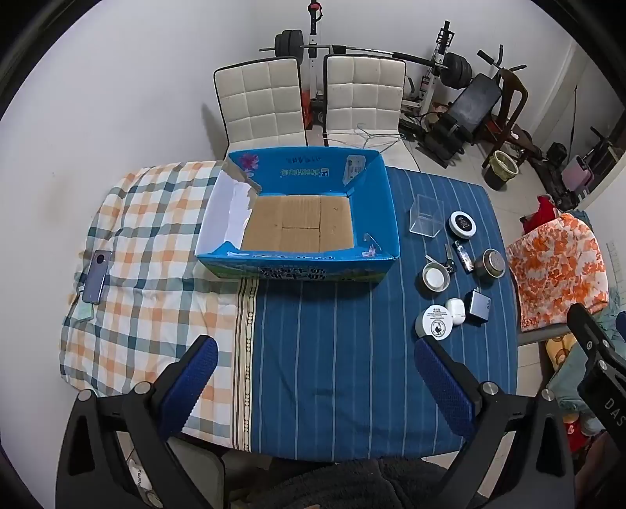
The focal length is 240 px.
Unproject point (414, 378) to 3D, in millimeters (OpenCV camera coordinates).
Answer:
(189, 213, 394)

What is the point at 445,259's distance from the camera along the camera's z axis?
1.597 feet

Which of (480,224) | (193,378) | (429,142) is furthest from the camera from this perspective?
(429,142)

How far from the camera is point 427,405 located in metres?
0.369

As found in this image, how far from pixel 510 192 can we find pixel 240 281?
225.7 centimetres

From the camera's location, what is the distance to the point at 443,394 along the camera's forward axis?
8.3 centimetres

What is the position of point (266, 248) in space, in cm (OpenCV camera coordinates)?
(-10.1, -3.8, 49.8)

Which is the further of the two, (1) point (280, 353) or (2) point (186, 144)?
(2) point (186, 144)

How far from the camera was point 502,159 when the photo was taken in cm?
138.2

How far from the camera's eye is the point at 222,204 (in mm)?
460

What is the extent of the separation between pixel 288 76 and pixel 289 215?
0.813 m

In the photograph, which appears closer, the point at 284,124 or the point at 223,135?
the point at 284,124

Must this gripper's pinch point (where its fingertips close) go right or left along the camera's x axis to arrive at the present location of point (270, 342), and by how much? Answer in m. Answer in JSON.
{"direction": "left", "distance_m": 0.081}

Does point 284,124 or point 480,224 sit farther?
point 284,124

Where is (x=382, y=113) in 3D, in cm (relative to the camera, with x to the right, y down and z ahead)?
(34.8, -78.8, 102.7)

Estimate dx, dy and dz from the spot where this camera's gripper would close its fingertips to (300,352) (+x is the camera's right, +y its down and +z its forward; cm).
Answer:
(-2.6, 12.3, 28.9)

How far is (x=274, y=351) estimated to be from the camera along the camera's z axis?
420mm

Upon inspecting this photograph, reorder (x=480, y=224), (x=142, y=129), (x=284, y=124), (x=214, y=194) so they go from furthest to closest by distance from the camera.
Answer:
(x=284, y=124), (x=142, y=129), (x=480, y=224), (x=214, y=194)

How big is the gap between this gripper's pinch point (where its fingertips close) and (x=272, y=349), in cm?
32.4

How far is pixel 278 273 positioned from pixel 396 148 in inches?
38.90

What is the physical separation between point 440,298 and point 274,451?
1.478 ft

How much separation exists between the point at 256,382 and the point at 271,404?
49 millimetres

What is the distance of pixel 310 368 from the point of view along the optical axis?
408 mm

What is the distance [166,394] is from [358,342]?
0.392 meters

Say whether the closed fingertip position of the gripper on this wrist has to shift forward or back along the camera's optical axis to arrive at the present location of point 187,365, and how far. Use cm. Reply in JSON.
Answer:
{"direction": "back", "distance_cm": 4.3}

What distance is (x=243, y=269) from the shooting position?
42.0cm

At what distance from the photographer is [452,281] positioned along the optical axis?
0.466m
